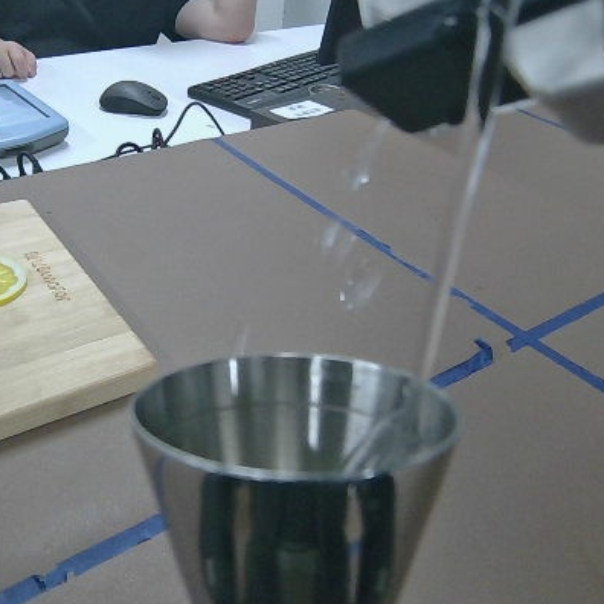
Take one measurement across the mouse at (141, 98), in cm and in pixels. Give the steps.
True span ≈ 10.1 cm
Edge pixels: (99, 98), (165, 98)
Span in the image = 165 - 99 = 66 px
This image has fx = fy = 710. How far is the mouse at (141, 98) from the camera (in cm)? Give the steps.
Distance from the camera = focal length × true span / span in the image = 710 × 10.1 / 66 = 108.7 cm
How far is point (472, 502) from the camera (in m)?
0.361
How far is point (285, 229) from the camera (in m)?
0.597
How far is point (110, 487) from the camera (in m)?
0.358
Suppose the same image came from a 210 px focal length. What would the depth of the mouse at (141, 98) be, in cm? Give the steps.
Distance from the camera = focal length × true span / span in the image = 210 × 10.1 / 66 = 32.1 cm
